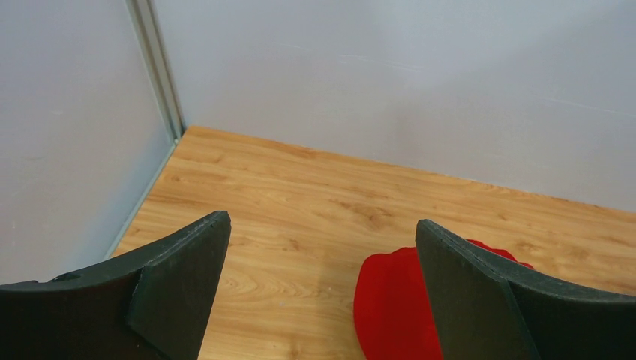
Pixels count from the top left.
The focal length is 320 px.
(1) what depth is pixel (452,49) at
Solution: 51.5 centimeters
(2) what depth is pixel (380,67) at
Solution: 55.5 centimeters
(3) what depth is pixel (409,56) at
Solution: 53.4 centimeters
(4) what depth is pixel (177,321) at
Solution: 9.8 centimeters
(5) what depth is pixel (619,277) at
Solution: 62.6 centimeters
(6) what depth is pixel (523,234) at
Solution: 65.9 centimeters
